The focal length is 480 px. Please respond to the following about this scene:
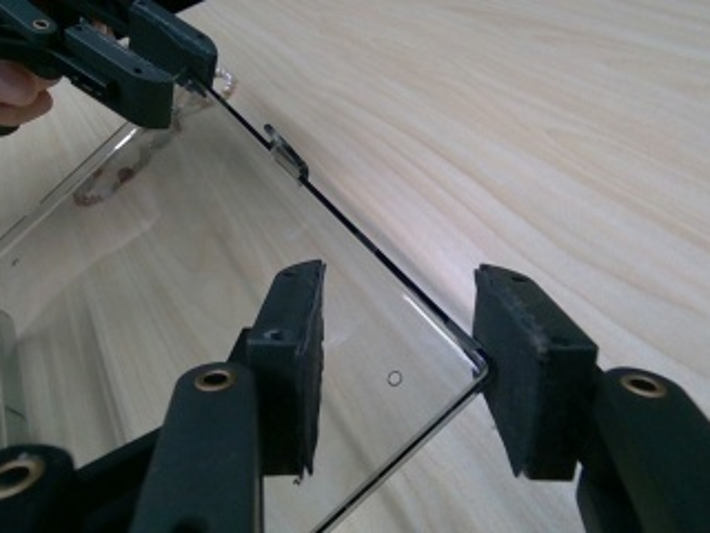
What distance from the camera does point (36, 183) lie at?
1.053ft

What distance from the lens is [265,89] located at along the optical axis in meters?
0.336

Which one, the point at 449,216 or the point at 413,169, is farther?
the point at 413,169

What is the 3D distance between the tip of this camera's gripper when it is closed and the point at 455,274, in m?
0.095

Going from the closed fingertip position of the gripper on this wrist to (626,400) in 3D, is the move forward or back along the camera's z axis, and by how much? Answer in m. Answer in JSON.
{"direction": "back", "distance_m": 0.050}

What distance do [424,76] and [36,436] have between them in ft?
0.915

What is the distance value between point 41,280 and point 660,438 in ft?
0.930

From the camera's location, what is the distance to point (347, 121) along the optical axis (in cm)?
29.0

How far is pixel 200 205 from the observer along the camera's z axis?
266 mm

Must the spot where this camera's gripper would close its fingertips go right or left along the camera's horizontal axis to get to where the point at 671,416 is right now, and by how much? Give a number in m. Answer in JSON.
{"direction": "right", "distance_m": 0.032}

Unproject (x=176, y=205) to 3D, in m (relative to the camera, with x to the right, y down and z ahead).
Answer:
(-0.101, -0.035, 0.272)

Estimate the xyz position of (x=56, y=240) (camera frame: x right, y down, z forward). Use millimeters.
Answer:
(-171, -15, 273)

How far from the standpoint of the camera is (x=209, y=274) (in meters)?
0.231

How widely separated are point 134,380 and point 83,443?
2.9 cm

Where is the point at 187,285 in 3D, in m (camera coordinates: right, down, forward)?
(-0.080, 0.009, 0.229)

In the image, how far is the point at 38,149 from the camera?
350 millimetres

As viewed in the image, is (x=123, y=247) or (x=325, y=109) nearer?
(x=123, y=247)

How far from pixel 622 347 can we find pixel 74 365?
0.223 m

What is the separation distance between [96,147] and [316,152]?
17.1cm

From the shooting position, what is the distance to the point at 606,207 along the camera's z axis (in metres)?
0.207

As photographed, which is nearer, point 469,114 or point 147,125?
point 147,125

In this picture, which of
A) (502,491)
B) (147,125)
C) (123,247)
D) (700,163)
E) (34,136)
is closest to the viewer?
(502,491)

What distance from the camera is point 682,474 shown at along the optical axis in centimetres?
5.1

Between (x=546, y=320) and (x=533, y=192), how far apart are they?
0.163 meters

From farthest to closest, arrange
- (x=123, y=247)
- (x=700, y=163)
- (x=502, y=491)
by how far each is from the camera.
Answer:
(x=123, y=247), (x=700, y=163), (x=502, y=491)

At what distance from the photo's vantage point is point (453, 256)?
20.7 cm

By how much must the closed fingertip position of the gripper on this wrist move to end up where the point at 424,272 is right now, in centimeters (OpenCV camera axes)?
(2.2, -0.4, 9.3)
